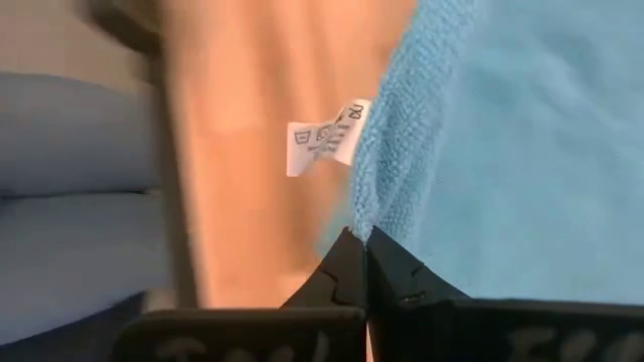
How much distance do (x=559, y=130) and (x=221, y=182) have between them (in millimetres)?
220

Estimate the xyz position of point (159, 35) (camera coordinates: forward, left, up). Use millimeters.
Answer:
(243, 122, 110)

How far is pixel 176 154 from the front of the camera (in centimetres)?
22.8

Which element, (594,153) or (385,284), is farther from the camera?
(594,153)

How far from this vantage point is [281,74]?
8.98 inches

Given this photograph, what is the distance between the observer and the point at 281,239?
0.21 meters

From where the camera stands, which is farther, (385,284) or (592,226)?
(592,226)

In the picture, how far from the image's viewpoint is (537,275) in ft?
0.64

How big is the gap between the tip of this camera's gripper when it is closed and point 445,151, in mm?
118

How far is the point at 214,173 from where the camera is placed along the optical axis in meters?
0.22

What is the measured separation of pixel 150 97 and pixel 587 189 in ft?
0.98

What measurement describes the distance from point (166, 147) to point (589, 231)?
27.9cm

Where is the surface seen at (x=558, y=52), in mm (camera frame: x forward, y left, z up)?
(207, -151, 83)

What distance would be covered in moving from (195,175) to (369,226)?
161 mm

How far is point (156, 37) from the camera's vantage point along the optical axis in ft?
0.80

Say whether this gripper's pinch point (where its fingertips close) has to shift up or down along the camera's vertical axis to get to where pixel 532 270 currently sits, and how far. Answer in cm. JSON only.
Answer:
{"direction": "down", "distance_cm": 3.5}

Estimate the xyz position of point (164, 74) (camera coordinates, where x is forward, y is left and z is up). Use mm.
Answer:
(238, 116, 79)

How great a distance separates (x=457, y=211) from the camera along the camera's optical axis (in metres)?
0.20

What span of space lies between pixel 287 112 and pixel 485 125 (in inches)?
5.04

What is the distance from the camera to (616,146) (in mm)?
198

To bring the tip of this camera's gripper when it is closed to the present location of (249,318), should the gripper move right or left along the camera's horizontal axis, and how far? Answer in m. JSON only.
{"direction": "left", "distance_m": 0.018}

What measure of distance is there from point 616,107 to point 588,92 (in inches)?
0.73

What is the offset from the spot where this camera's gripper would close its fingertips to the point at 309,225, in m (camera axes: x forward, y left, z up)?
(0.103, 0.019, -0.009)

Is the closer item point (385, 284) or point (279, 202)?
point (385, 284)

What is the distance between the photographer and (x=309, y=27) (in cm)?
23.1
